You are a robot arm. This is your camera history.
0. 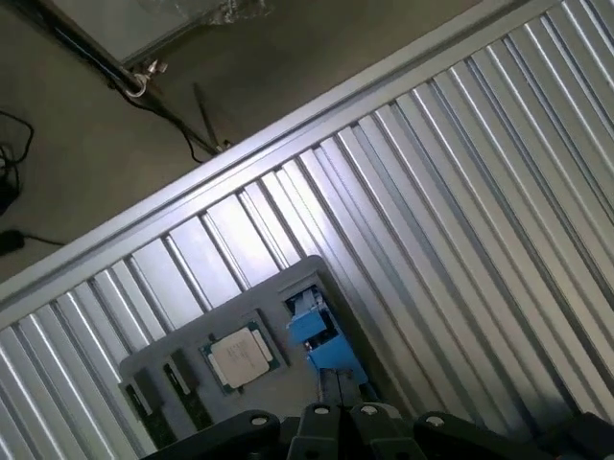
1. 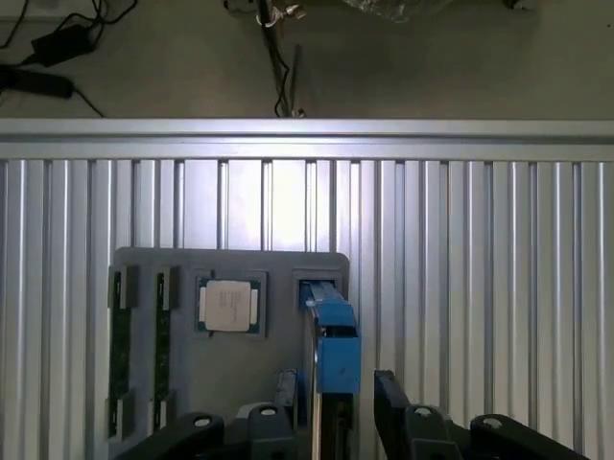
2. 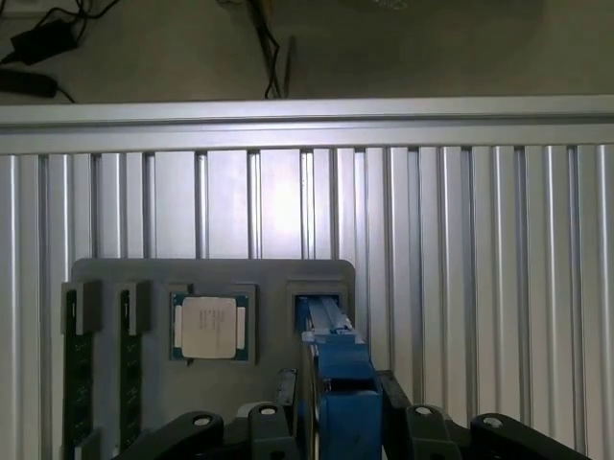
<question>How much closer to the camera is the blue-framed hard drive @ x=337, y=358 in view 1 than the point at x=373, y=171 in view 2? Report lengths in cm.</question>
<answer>10.9</answer>
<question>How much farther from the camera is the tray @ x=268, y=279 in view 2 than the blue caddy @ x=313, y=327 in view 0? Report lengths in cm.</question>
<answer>9.6</answer>
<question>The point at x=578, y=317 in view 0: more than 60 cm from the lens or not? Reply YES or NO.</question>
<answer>NO</answer>
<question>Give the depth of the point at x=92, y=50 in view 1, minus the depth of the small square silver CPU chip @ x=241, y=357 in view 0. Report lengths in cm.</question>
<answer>87.4</answer>
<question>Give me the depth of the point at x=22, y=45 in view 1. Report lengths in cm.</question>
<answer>117.8</answer>
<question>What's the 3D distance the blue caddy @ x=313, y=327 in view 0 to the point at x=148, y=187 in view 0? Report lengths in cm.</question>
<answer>114.5</answer>
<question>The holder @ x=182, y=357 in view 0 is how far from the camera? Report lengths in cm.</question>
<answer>32.3</answer>
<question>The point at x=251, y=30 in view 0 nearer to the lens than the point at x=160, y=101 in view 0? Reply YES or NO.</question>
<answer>NO</answer>
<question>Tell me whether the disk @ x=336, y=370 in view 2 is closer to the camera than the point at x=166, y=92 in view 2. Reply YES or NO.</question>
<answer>YES</answer>
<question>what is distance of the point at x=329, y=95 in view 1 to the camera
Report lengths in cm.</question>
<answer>116.9</answer>
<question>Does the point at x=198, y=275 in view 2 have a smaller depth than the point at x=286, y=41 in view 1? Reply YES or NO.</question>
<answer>YES</answer>
